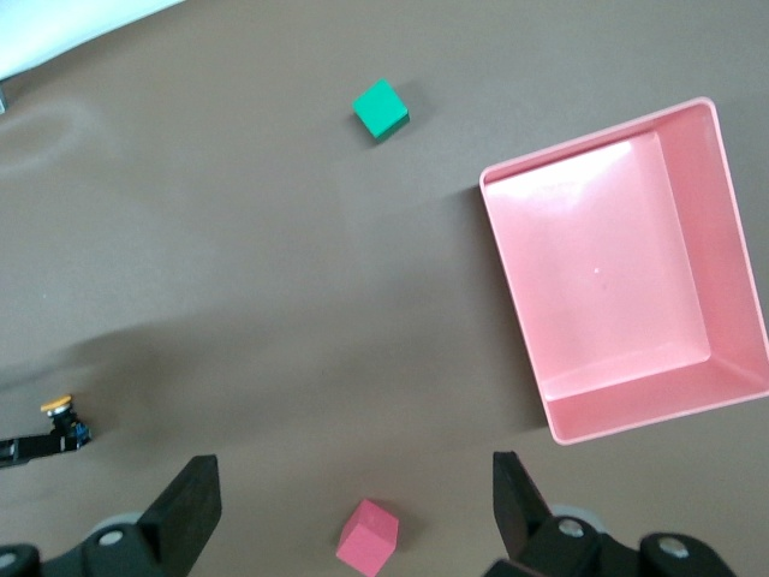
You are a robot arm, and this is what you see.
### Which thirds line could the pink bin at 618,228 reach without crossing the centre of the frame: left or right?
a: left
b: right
b

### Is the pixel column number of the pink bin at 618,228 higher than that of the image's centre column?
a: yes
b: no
a

